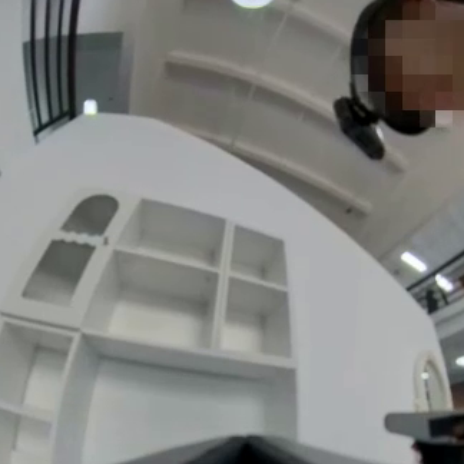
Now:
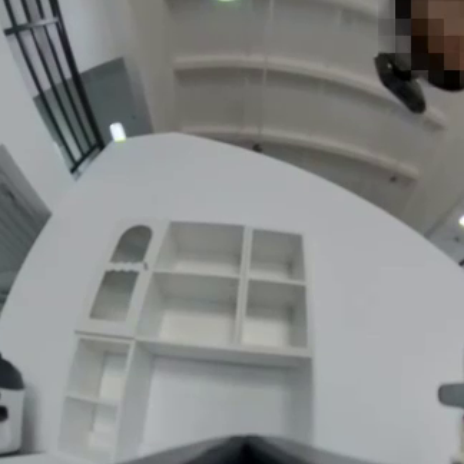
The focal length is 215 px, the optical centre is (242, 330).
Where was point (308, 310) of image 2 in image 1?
[291, 317]
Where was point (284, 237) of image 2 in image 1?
[266, 239]
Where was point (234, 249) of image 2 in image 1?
[209, 244]
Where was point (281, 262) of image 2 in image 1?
[255, 267]
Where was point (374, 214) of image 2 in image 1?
[340, 236]
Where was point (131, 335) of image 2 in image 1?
[75, 325]
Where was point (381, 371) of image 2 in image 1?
[347, 387]
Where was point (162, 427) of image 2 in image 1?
[107, 449]
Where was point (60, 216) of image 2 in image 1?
[9, 178]
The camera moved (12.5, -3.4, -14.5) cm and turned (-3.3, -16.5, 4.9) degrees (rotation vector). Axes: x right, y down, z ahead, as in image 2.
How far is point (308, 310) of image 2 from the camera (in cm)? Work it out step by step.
Match in image 1: (291, 317)
Lens distortion: small
Corrected for the turn = (291, 317) rotated by (3.3, 16.5, -4.9) degrees = (361, 295)
Shift in x = 361 - 308 = 53 px
Pixels from centre = 361 - 242 = 119 px
Depth = (focal length * move right - pixels from centre * move ahead) / shift = (215 * 12.5 - 119 * (-14.5)) / 53 = (2687.5 - (-1725.5)) / 53 = 4413 / 53 = 83.3 cm
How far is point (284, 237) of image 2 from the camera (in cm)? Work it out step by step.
Match in image 1: (266, 239)
Lens distortion: too large to triangulate
Estimated depth ~ 101.2 cm
